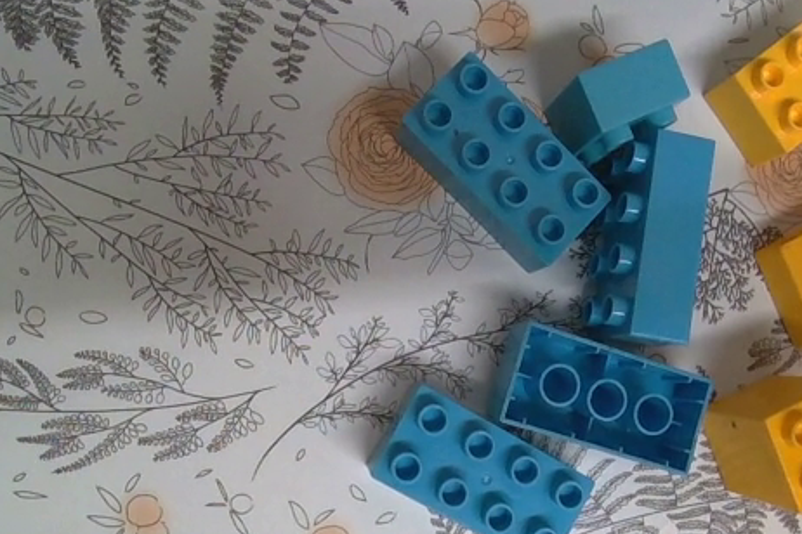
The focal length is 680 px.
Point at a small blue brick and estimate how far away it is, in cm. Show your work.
Pixel: (445, 456)
Opposite edges: (394, 428), (572, 527)
Size in the image = sqrt((572 - 394)^2 + (527 - 428)^2) = 204 px
Actual size ≈ 6.3 cm
Depth = focal length * actual size / size in the image = 680 * 6.3 / 204 = 21.0 cm
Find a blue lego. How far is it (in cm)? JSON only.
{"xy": [634, 91], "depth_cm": 20.1}
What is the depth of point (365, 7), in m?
0.22
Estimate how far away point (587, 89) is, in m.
0.20
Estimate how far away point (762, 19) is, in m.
0.24
